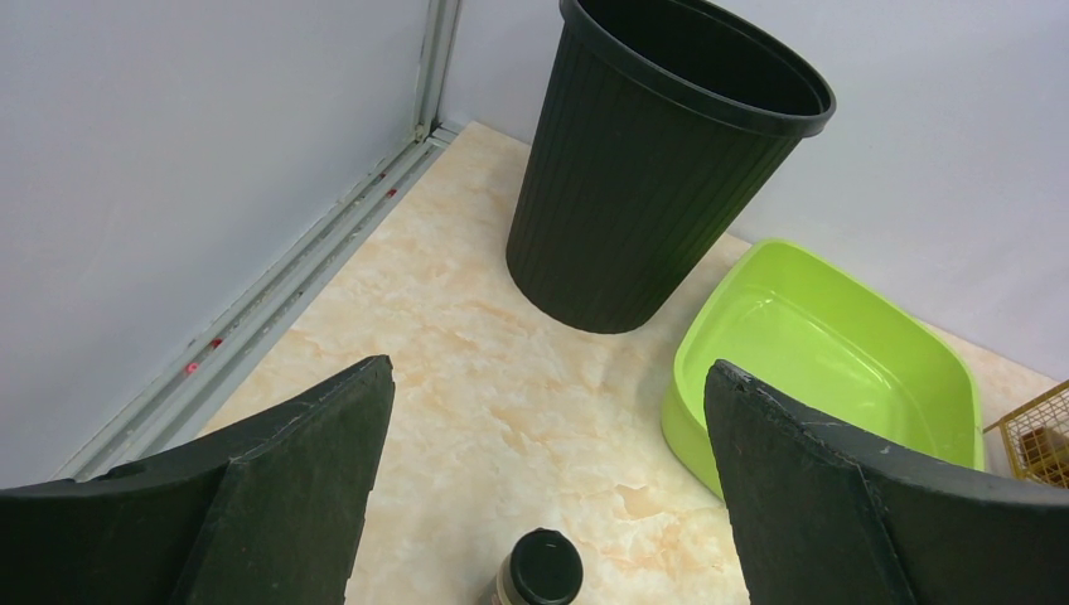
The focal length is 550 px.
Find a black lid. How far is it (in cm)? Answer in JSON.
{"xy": [547, 564], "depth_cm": 28.7}
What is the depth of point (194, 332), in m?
0.47
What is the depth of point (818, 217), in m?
0.74
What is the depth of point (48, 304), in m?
0.32
